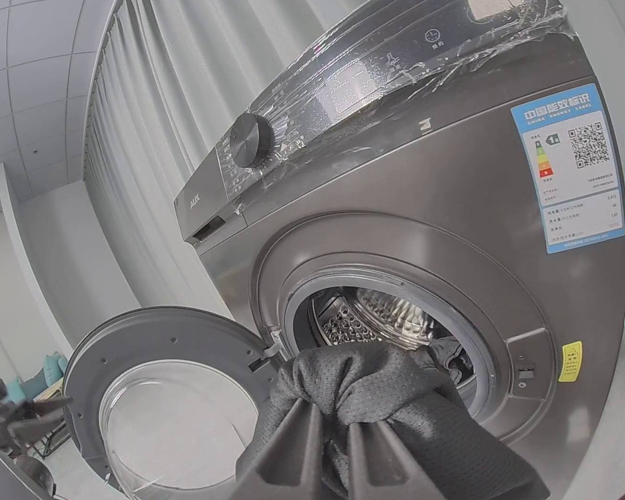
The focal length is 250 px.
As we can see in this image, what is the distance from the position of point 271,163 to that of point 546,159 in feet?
0.809

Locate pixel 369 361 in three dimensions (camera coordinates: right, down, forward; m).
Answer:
(0.018, 0.036, 0.073)

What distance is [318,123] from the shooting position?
8.17 inches

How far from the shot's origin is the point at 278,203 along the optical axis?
286mm

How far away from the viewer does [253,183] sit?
0.283 m

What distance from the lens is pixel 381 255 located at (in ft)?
0.810

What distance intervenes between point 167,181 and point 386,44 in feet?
5.452

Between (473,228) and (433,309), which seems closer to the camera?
(473,228)

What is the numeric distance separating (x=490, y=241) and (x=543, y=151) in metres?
0.080

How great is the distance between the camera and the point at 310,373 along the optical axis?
75 millimetres

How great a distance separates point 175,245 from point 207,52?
51.12 inches

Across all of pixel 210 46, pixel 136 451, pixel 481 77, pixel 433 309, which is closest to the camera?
pixel 481 77

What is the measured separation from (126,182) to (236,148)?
2.426m

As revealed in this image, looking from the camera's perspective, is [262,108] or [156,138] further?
[156,138]

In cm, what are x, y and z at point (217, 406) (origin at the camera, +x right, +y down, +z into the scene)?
(-17.5, 27.8, 38.0)

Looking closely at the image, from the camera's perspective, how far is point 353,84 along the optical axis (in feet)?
0.580

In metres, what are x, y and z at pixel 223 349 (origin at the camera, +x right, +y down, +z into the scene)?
(-0.157, 0.171, 0.397)

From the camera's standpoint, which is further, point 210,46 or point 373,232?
point 210,46

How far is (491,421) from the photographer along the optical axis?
233mm

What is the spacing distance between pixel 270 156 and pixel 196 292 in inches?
70.22

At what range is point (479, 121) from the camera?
14.0 cm

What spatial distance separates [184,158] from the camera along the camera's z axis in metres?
1.230

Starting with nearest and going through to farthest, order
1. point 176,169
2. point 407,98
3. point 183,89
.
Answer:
point 407,98 < point 183,89 < point 176,169
